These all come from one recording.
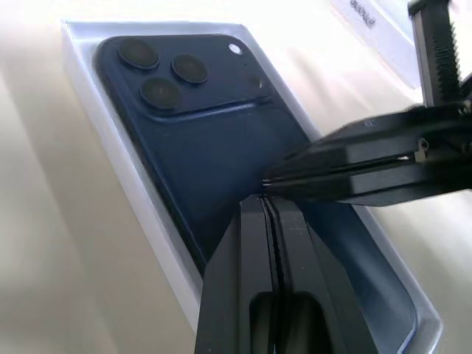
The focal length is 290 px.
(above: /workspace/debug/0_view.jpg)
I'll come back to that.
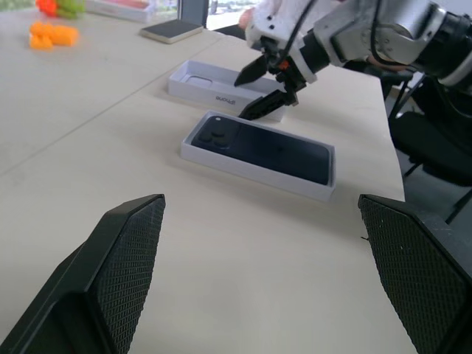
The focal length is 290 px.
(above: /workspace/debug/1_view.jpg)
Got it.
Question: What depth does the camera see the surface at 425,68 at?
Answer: 304 mm

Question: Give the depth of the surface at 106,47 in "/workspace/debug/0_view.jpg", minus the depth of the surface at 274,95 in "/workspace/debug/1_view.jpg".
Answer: -269 mm

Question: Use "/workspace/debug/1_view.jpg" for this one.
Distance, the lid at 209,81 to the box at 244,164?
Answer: 232 mm

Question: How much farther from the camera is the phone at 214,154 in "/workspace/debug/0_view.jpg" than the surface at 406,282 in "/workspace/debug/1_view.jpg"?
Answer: 33 mm

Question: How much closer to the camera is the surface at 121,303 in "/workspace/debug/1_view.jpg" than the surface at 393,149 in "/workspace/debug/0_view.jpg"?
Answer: 33 mm

